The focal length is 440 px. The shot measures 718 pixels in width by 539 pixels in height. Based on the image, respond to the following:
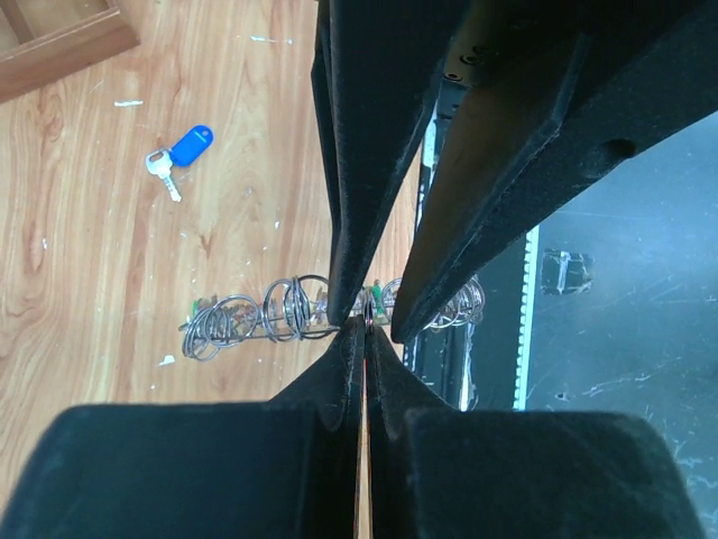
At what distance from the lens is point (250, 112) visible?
437 millimetres

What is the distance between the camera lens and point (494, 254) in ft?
0.34

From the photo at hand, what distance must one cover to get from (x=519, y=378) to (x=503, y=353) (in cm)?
3.2

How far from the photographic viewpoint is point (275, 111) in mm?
440

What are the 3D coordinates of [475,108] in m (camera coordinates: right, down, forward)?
(0.029, -0.043, 0.115)

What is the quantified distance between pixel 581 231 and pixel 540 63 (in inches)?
16.85

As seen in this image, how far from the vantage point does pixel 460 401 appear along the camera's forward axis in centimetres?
44.1

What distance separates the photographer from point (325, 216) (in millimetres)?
439

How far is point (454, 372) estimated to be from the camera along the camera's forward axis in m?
0.44

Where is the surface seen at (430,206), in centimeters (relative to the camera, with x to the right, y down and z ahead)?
(1.9, -2.0, 13.0)

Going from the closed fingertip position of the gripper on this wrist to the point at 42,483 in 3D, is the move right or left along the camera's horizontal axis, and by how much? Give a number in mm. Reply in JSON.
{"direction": "left", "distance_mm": 22}

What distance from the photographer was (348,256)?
0.10 m

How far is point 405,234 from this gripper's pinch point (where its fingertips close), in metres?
0.31

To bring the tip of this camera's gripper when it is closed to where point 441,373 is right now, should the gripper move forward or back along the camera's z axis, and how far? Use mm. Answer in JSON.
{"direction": "forward", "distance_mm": 293}

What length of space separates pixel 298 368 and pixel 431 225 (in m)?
0.33

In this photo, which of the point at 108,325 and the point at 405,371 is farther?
the point at 108,325

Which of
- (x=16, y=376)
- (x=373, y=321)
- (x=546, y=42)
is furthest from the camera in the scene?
(x=16, y=376)

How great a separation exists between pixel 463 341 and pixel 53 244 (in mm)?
409

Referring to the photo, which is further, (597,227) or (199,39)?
(597,227)

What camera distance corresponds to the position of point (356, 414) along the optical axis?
7.9 cm

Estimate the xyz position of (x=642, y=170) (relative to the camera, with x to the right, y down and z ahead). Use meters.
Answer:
(0.303, -0.113, 0.475)

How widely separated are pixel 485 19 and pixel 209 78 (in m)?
0.41

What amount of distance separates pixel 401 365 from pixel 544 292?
397mm

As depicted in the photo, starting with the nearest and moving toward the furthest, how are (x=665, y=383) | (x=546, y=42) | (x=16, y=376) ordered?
(x=546, y=42) < (x=16, y=376) < (x=665, y=383)

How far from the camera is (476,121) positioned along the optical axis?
0.362 feet

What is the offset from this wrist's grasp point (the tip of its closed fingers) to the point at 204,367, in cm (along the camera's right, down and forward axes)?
(-15.4, 7.2, 27.0)

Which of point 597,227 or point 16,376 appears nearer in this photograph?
point 16,376
